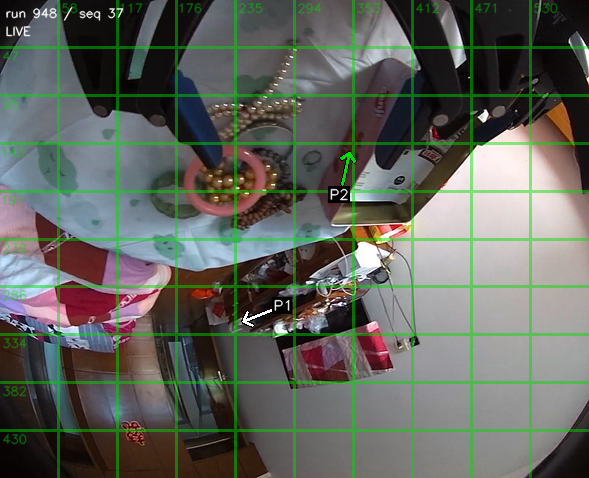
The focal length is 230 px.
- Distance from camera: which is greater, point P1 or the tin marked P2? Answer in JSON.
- {"result": "point P1"}
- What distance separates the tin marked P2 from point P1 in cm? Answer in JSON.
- {"result_cm": 170.9}
